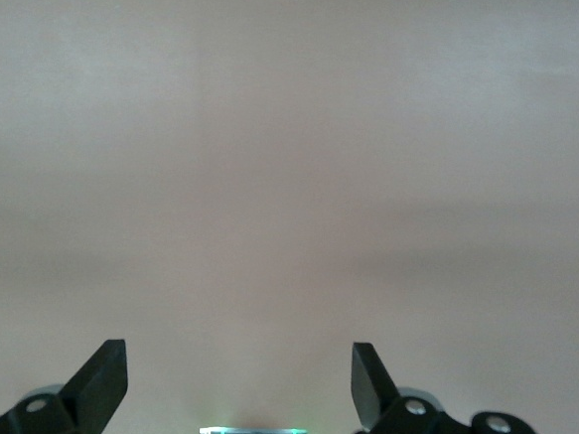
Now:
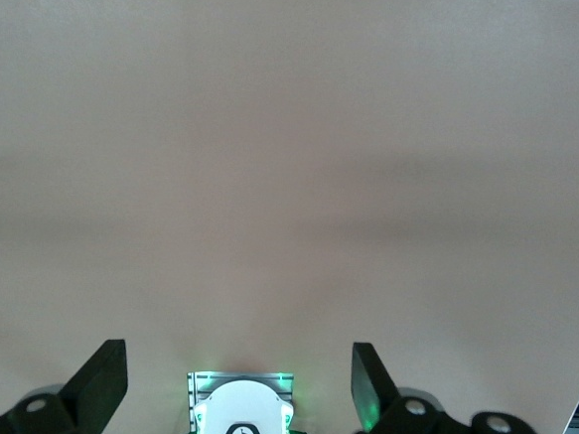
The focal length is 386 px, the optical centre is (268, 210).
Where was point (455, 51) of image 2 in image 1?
[441, 116]
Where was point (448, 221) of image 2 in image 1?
[450, 272]
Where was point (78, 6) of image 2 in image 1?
[107, 91]
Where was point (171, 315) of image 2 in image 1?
[185, 369]
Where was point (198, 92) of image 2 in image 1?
[209, 160]
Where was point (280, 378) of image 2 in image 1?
out of view
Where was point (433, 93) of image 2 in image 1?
[425, 154]
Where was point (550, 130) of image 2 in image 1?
[540, 184]
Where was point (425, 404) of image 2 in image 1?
on the gripper
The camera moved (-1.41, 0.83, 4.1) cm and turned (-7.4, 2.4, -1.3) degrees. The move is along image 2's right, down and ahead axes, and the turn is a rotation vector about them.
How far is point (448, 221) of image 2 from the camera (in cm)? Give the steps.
Same point in image 1: (450, 272)
Lens distortion: small
Without the rotation = (450, 272) rotated by (7.4, -2.4, 1.3) degrees = (428, 225)
Disparity in x = 428 - 448 = -20 px
Pixels from centre = 428 - 268 = 160 px
Depth = (focal length × move right - pixels from centre × move ahead) / disparity = (386 × (-1.41) - 160 × 4.1) / (-20) = (-544.26 - 656) / (-20) = -1200.26 / (-20) = 60.0 cm
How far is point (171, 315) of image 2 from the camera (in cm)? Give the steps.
Same point in image 1: (185, 369)
Lens distortion: small
Without the rotation = (185, 369) rotated by (7.4, -2.4, 1.3) degrees = (169, 313)
Disparity in x = 169 - 171 = -2 px, too small to triangulate
Depth by eye ≈ 65.6 cm
